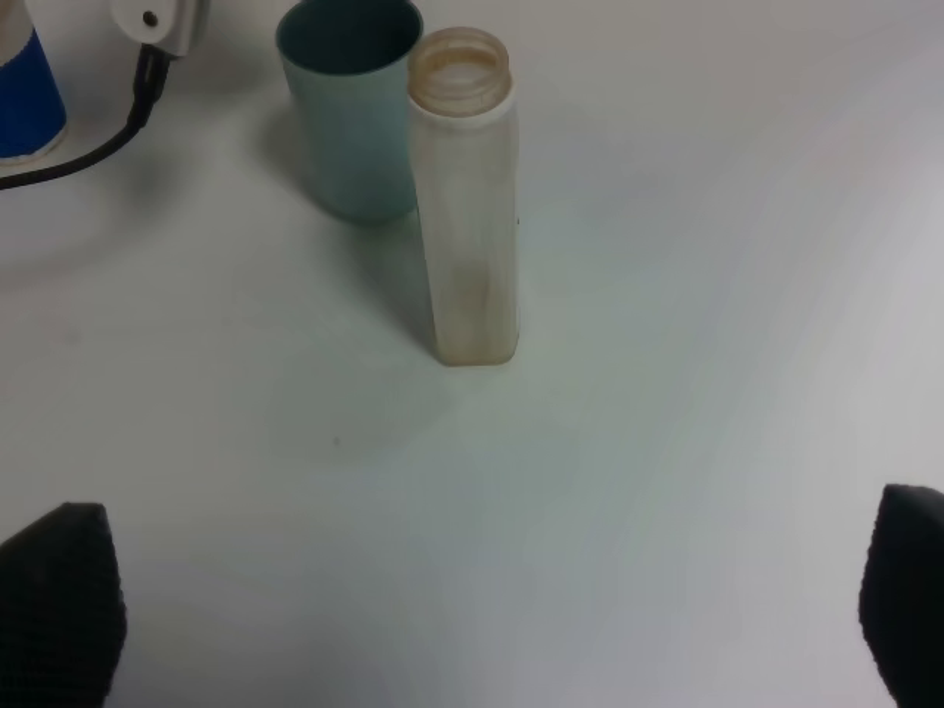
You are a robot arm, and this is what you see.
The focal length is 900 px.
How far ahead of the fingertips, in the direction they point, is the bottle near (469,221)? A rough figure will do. 234 millimeters
